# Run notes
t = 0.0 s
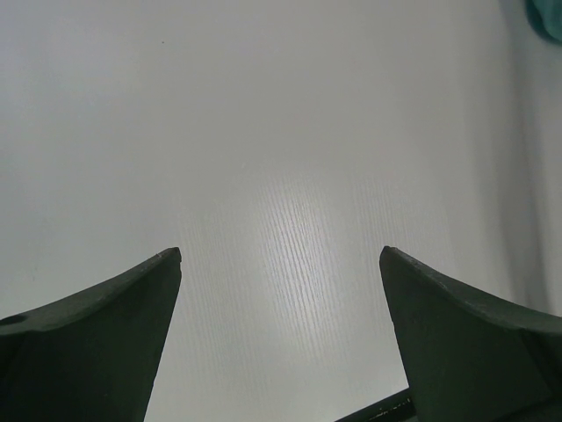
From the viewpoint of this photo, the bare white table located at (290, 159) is 340mm away.
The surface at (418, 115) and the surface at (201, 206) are 265mm apart.
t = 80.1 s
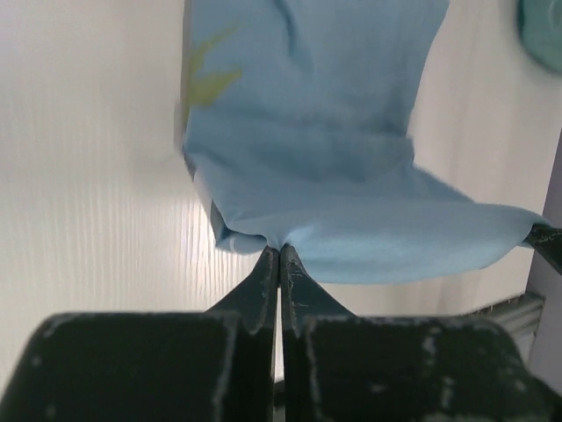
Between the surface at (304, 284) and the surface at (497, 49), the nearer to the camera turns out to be the surface at (304, 284).
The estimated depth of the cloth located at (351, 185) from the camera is 300mm.
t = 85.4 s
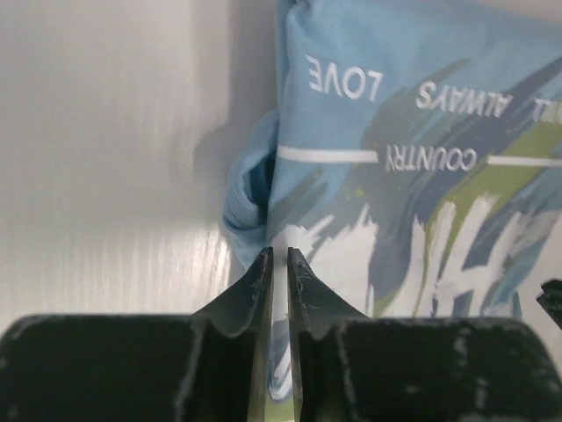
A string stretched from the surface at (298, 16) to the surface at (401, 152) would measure 84mm.
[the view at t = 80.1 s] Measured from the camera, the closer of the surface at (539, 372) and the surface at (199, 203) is the surface at (199, 203).
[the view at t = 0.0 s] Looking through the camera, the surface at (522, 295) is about 450mm away.
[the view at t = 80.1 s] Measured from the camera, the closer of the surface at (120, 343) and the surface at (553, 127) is the surface at (120, 343).
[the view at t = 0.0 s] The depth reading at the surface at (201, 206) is 313mm.
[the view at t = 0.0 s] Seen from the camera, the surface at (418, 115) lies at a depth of 390mm.
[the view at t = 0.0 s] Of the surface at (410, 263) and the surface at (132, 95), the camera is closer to the surface at (410, 263).
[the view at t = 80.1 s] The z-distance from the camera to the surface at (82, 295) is 235mm.
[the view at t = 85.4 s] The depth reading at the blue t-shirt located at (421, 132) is 169mm.
